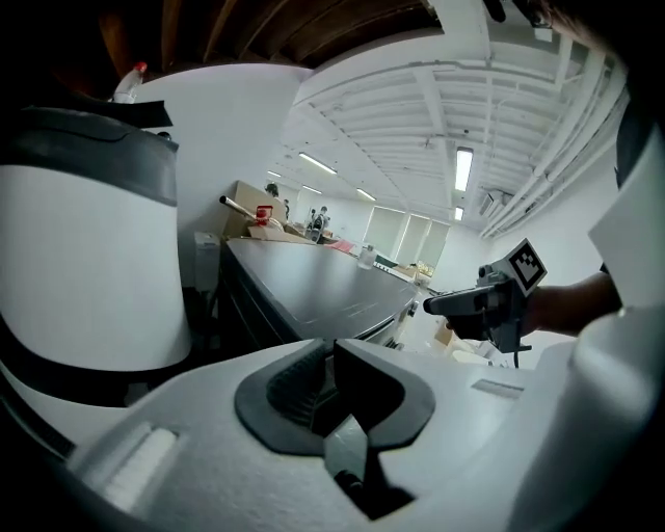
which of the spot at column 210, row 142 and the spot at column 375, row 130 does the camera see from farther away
The spot at column 375, row 130.
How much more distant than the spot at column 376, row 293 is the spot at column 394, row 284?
0.138 metres.
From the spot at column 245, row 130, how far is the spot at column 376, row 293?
1.633 metres.
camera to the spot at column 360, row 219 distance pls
6.095 metres.
